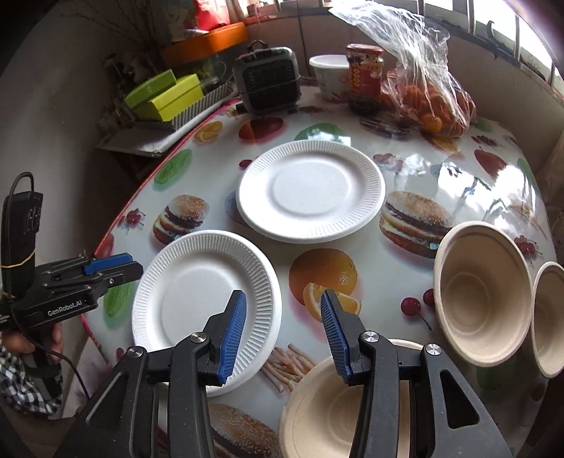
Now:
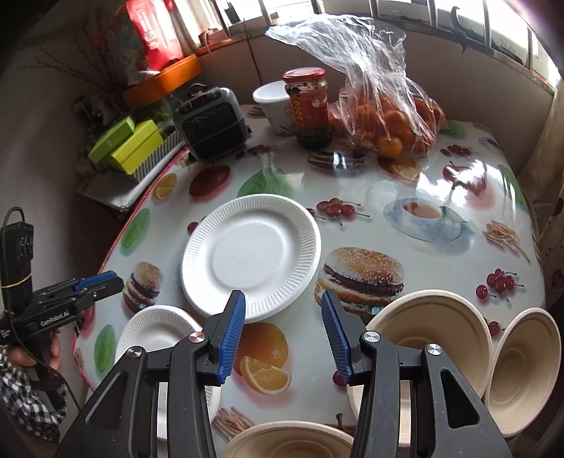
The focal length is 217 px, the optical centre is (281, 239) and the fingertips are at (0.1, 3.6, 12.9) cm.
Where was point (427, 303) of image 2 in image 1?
[477, 233]
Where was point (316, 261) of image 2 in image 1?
[381, 198]
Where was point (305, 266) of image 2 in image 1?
[371, 201]
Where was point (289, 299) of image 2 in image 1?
[355, 227]
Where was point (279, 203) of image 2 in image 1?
[340, 148]
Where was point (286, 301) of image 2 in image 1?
[352, 228]
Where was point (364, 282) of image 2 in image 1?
[421, 221]
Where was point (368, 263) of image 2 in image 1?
[423, 207]
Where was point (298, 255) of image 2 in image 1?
[363, 192]
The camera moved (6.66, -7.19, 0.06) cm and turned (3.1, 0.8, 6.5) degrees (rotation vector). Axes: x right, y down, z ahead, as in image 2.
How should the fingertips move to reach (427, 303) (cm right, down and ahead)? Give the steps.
Match in image 1: (477, 233)
Lens distortion: too large to triangulate
Estimated depth ≈ 14.2 cm
Right of the camera ≈ 11.9 cm
Down from the camera ≈ 5.2 cm
From the fingertips = (right, down, depth) - fingertips = (11.9, 5.2, 14.2) - (0.1, 3.6, 12.9) = (11.8, 1.6, 1.3) cm
Would the fingertips close on that exact spot? no
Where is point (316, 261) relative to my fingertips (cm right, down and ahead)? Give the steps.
Match in image 1: (381, 198)
Lens distortion: too large to triangulate
Estimated depth ≈ 21.9 cm
Right of the camera = (x - centre x) * depth / focal length = (316 - 281) * 21.9 / 217 = 3.5 cm
Down from the camera = (y - centre y) * depth / focal length = (261 - 239) * 21.9 / 217 = 2.2 cm
From the fingertips = (right, down, depth) - fingertips = (3.5, 2.2, 21.9) - (0.1, 3.6, 12.9) = (3.4, -1.4, 9.0) cm
Would the fingertips close on that exact spot? no
